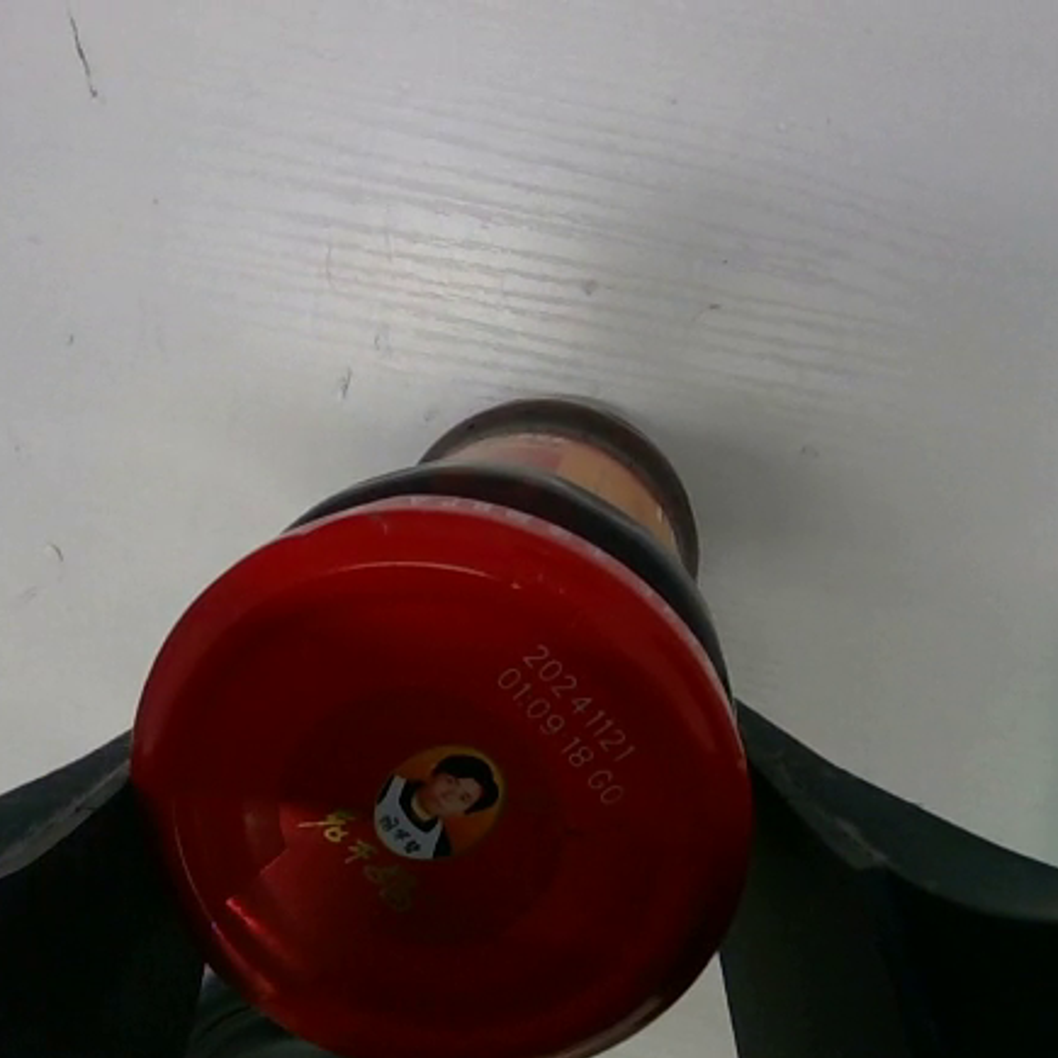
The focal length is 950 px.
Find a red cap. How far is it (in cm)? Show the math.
Pixel: (441, 764)
Edge pixels: (186, 897), (717, 679)
Size in pixels = sqrt((717 - 186)^2 + (897 - 679)^2) = 574 px
True size: about 6.2 cm
Distance = focal length * true size / size in pixels = 950 * 6.2 / 574 = 10.3 cm
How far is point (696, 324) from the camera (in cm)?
20.6
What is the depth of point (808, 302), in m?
0.201
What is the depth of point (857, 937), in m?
0.078
